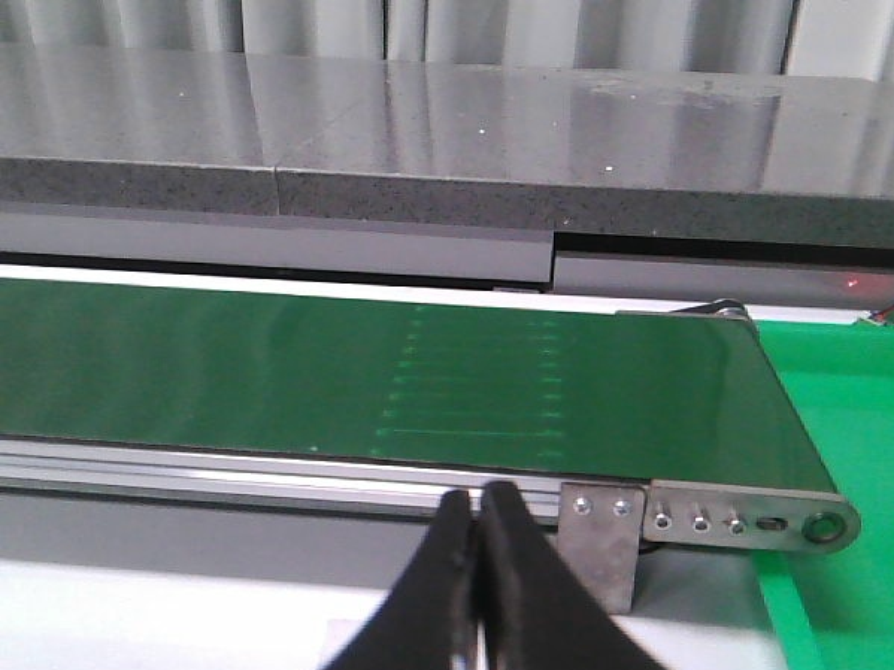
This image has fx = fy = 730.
What lateral correction lines the TCP up with the metal bracket at pixel (x=602, y=515)? No need to be exact. Answer in a sentence.
That's 0.05m to the right.
Tool tip moves 0.36m along its heading. Still short of the metal bracket at pixel (x=602, y=515) afterwards? True or false?
false
